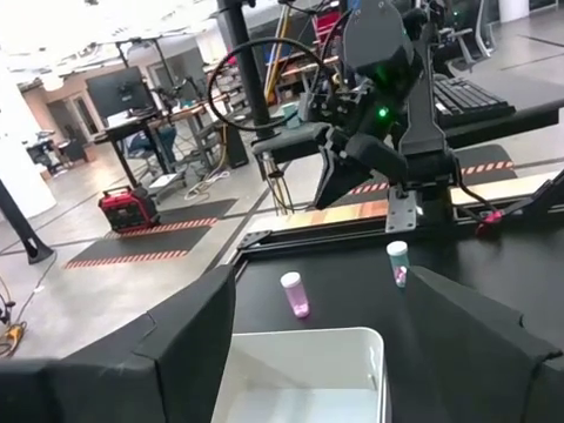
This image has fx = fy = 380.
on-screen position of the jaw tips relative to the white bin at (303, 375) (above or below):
above
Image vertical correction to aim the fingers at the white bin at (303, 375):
down
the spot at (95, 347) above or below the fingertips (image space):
below
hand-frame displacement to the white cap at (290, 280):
0.3 inches to the left; 8.4 inches down; 14.7 inches forward
